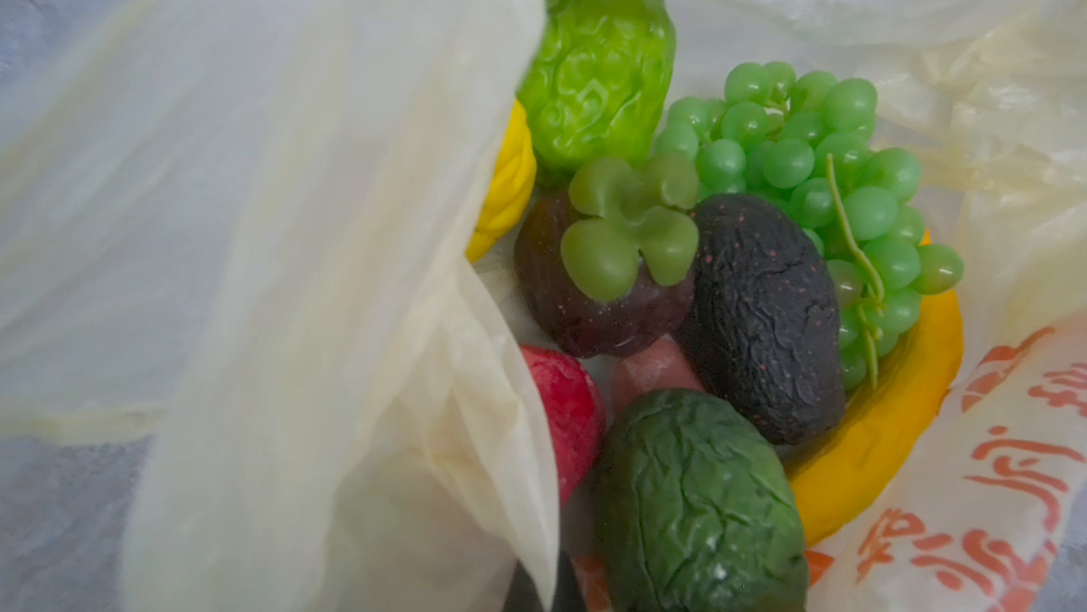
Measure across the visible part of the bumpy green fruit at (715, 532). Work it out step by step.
Real span ≈ 4.6 cm
Opposite edges: (604, 564), (797, 509)
Span in the image = √((797 − 604)² + (564 − 509)²) = 201 px
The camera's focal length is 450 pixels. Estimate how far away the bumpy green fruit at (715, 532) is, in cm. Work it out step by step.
Distance = focal length × real span / span in the image = 450 × 4.6 / 201 = 10.3 cm
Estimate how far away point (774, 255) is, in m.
0.14
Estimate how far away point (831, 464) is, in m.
0.14
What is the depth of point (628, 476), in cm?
10.9
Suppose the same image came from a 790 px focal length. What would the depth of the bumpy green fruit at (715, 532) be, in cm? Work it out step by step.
Distance = focal length × real span / span in the image = 790 × 4.6 / 201 = 18.1 cm
